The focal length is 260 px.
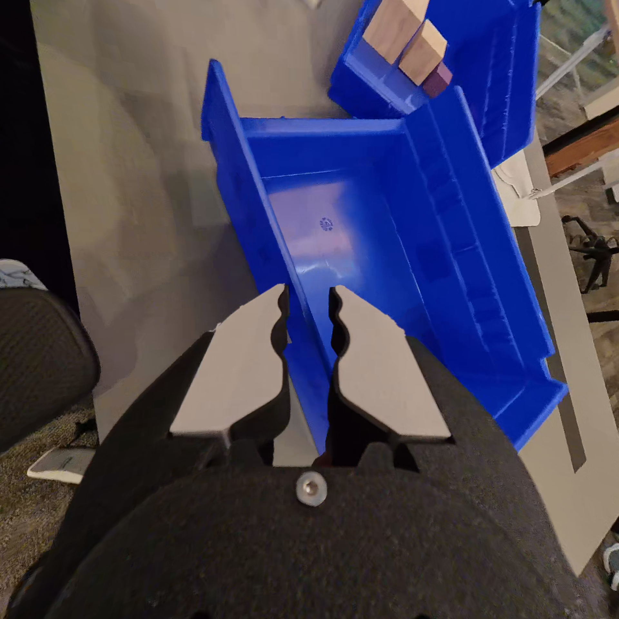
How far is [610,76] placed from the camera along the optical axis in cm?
344.3

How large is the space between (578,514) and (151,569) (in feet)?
2.047

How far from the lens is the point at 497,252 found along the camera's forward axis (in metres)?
0.230

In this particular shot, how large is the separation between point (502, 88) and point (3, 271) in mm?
537

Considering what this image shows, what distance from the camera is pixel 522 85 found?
312 millimetres

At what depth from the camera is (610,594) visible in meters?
1.738

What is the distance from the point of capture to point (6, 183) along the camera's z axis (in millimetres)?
185

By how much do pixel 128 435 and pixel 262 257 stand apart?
4.70 inches

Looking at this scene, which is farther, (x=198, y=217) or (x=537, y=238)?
(x=537, y=238)

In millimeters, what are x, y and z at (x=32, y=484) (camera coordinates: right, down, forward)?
(-697, 441, 654)

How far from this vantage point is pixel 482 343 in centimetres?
26.2

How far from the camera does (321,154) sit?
0.741ft

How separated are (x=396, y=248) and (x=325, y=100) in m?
0.184

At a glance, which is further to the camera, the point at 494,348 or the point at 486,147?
the point at 486,147

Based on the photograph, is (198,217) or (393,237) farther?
(393,237)

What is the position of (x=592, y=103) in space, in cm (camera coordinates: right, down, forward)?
(303.0, -220.9, 277.8)

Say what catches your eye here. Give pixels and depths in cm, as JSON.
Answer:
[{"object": "table", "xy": [134, 134], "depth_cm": 20.0}]

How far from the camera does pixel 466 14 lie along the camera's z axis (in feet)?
1.260
